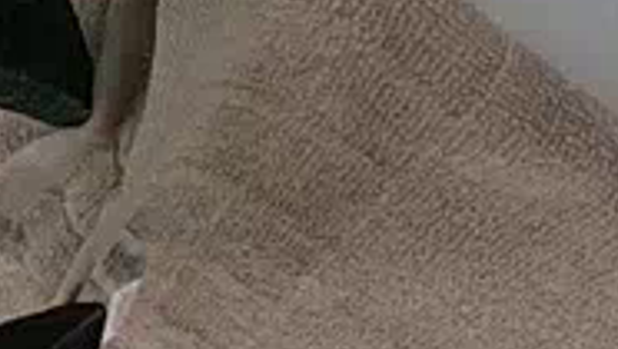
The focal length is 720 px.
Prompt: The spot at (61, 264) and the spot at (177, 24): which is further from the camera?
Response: The spot at (61, 264)

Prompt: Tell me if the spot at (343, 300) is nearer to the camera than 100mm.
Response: No

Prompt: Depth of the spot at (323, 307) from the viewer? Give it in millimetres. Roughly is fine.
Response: ~222mm

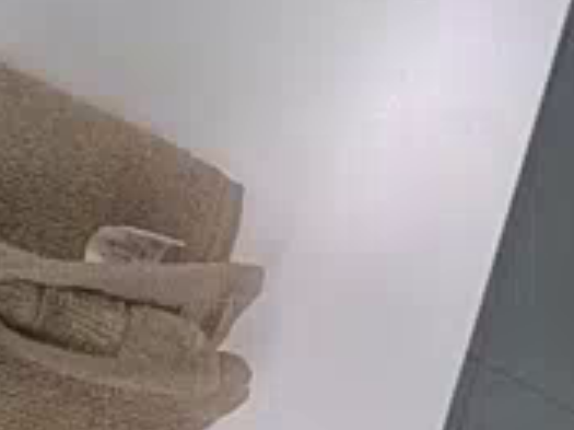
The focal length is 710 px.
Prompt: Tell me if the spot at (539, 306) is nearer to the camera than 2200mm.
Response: Yes

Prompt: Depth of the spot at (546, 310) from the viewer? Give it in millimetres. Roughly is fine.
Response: ~1593mm

